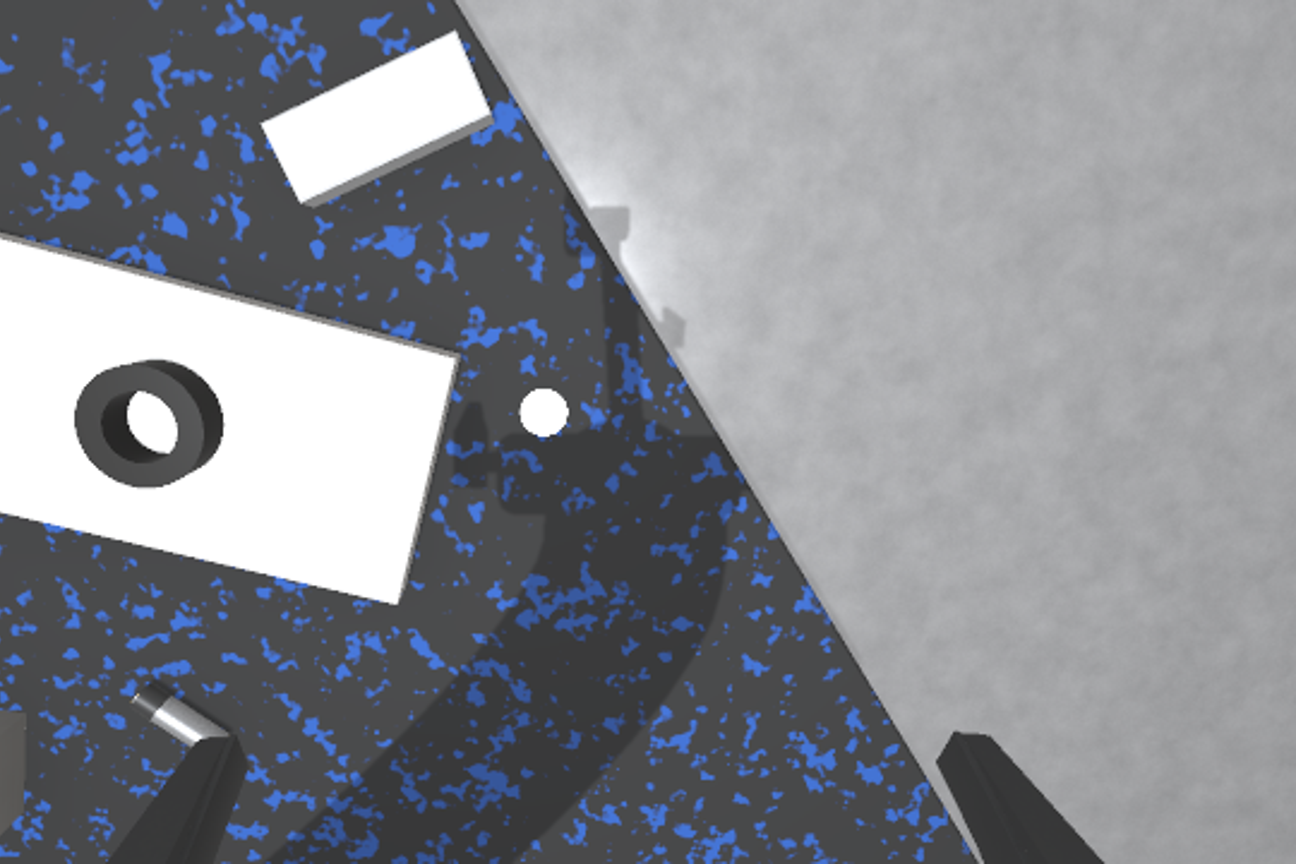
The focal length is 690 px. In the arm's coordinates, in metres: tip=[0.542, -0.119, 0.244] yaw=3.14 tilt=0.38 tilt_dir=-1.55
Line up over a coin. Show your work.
Coin: at (543, 411)
Spot straight below the gripper: (563, 427)
Gap right in the image ≈ -0.010 m
Gap up in the image ≈ 0.009 m
Image right, in the arm's axes = (cos(yaw), sin(yaw)) = (cos(3.14), sin(3.14)) = (-1.000, 0.002)
Image up, in the arm's axes = (-sin(yaw), cos(yaw)) = (-0.002, -1.000)
Move = gap right · image right + gap up · image up = -0.010 · (-1.000, 0.002) + 0.009 · (-0.002, -1.000) = (0.010, -0.009) m
Target = tip + move = (0.542, -0.119) + (0.010, -0.009) = (0.552, -0.128) m
Length of the move = √(0.010² + (-0.009)²) = 0.013 m
Lined up to begin with (within 0.02 m)? 0.013 < 0.02, so yes
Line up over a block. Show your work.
Block: at (378, 121)
Spot straight below the gripper: (563, 427)
Gap right in the image ≈ -0.080 m
Gap up in the image ≈ 0.136 m
Image right, in the arm's axes = (cos(yaw), sin(yaw)) = (cos(3.14), sin(3.14)) = (-1.000, 0.002)
Image up, in the arm's axes = (-sin(yaw), cos(yaw)) = (-0.002, -1.000)
Move = gap right · image right + gap up · image up = -0.080 · (-1.000, 0.002) + 0.136 · (-0.002, -1.000) = (0.080, -0.136) m
Target = tip + move = (0.542, -0.119) + (0.080, -0.136) = (0.622, -0.255) m
Length of the move = √(0.080² + (-0.136)²) = 0.158 m
Lined up to begin with (within 0.02 m)? 0.158 ≥ 0.02, so no
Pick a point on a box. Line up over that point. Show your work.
Box: at (274, 378)
Spot straight below the gripper: (563, 427)
Gap right in the image ≈ -0.131 m
Gap up in the image ≈ 0.027 m
Image right, in the arm's axes = (cos(yaw), sin(yaw)) = (cos(3.14), sin(3.14)) = (-1.000, 0.002)
Image up, in the arm's axes = (-sin(yaw), cos(yaw)) = (-0.002, -1.000)
Move = gap right · image right + gap up · image up = -0.131 · (-1.000, 0.002) + 0.027 · (-0.002, -1.000) = (0.131, -0.027) m
Target = tip + move = (0.542, -0.119) + (0.131, -0.027) = (0.673, -0.146) m
Length of the move = √(0.131² + (-0.027)²) = 0.134 m
Lined up to begin with (within 0.02 m)? 0.134 ≥ 0.02, so no
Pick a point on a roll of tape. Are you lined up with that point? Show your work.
Roll of tape: at (118, 438)
Spot straight below the gripper: (563, 427)
Gap right in the image ≈ -0.198 m
Gap up in the image ≈ 0.001 m
Image right, in the arm's axes = (cos(yaw), sin(yaw)) = (cos(3.14), sin(3.14)) = (-1.000, 0.002)
Image up, in the arm's axes = (-sin(yaw), cos(yaw)) = (-0.002, -1.000)
Move = gap right · image right + gap up · image up = -0.198 · (-1.000, 0.002) + 0.001 · (-0.002, -1.000) = (0.198, -0.001) m
Target = tip + move = (0.542, -0.119) + (0.198, -0.001) = (0.740, -0.120) m
Length of the move = √(0.198² + (-0.001)²) = 0.198 m
Lined up (within 0.02 m)? 0.198 ≥ 0.02, so no
